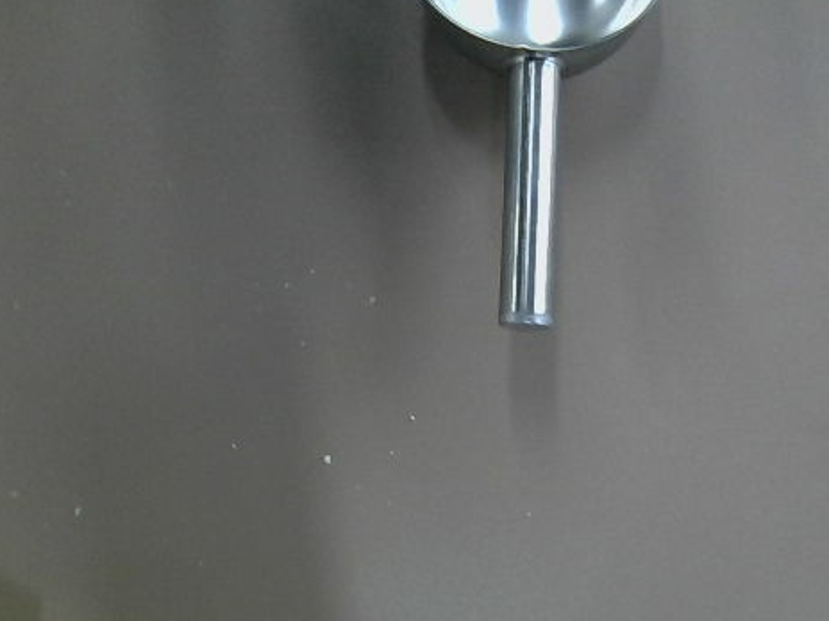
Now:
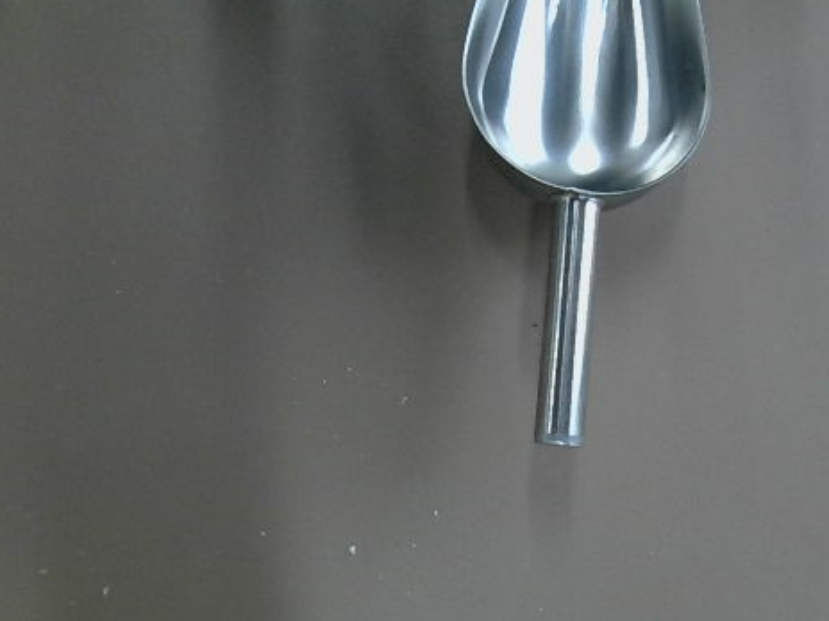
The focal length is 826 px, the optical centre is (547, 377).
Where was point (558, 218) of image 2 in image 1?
[513, 82]
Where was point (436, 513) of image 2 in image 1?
[413, 418]
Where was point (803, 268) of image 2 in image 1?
[796, 137]
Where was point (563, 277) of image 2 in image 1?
[521, 145]
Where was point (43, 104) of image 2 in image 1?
out of view
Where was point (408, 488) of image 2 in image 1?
[382, 393]
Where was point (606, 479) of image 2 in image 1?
[592, 375]
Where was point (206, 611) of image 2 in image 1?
[181, 528]
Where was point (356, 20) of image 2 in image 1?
out of view
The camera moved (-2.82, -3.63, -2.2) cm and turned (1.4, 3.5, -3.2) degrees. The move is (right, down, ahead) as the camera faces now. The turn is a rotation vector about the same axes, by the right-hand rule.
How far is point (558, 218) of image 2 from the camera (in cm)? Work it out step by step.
Match in image 1: (513, 82)
Lens distortion: small
Without the rotation = (513, 82) rotated by (-1.4, -3.5, 3.2) degrees = (479, 101)
Shift in y = 101 - 218 = -117 px
Pixels from centre = 101 - 377 = -276 px
Depth = (focal length * move down - pixels from centre * move ahead) / shift = (826 * (-3.63) - (-276) * (-2.2)) / (-117) = (-2998.38 - 607.2) / (-117) = -3605.58 / (-117) = 30.8 cm
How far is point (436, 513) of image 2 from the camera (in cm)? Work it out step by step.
Match in image 1: (413, 418)
Lens distortion: small
Without the rotation = (413, 418) rotated by (-1.4, -3.5, 3.2) degrees = (358, 430)
Shift in y = 430 - 513 = -83 px
Pixels from centre = 430 - 377 = 53 px
Depth = (focal length * move down - pixels from centre * move ahead) / shift = (826 * (-3.63) - 53 * (-2.2)) / (-83) = (-2998.38 - (-116.6)) / (-83) = -2881.78 / (-83) = 34.7 cm
